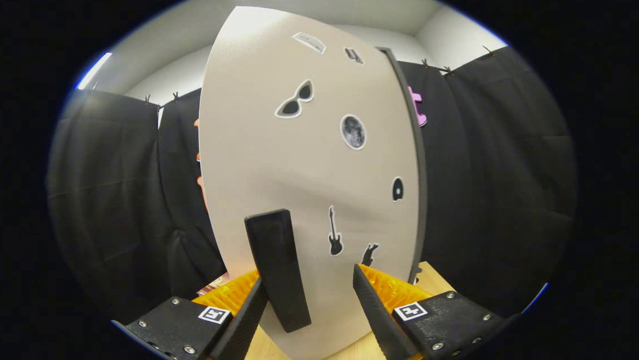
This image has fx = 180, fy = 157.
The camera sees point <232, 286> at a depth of 9 cm.
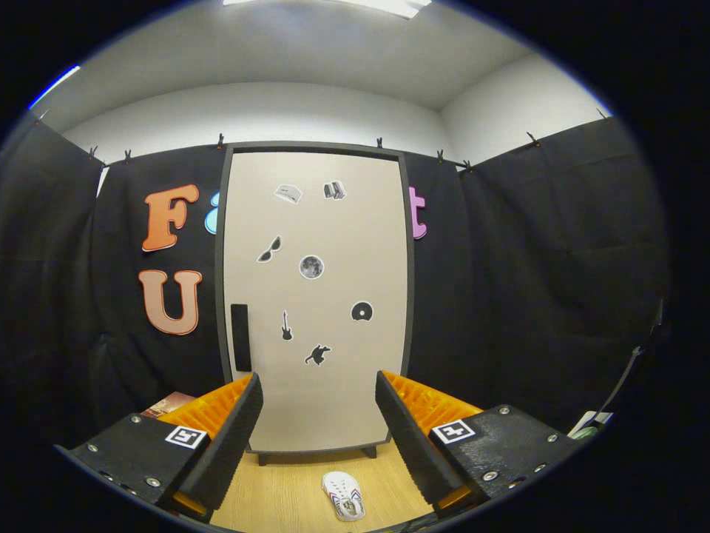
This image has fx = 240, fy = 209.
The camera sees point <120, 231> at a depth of 73 cm.
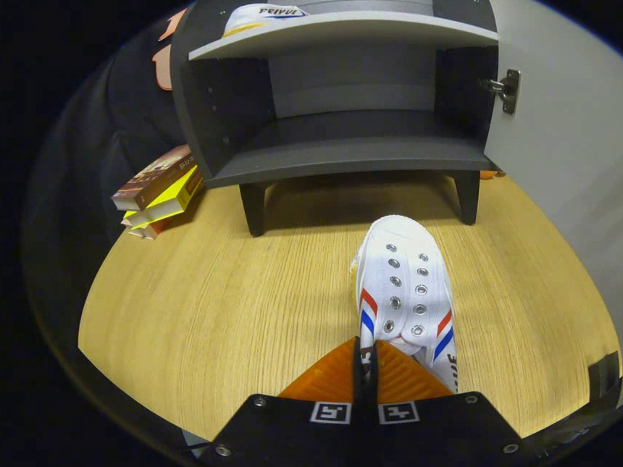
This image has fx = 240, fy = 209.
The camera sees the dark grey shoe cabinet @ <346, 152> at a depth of 25 cm.
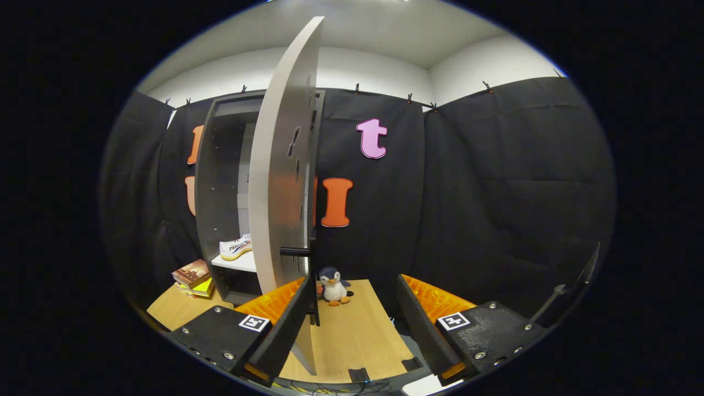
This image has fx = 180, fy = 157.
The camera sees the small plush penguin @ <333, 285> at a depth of 75 cm.
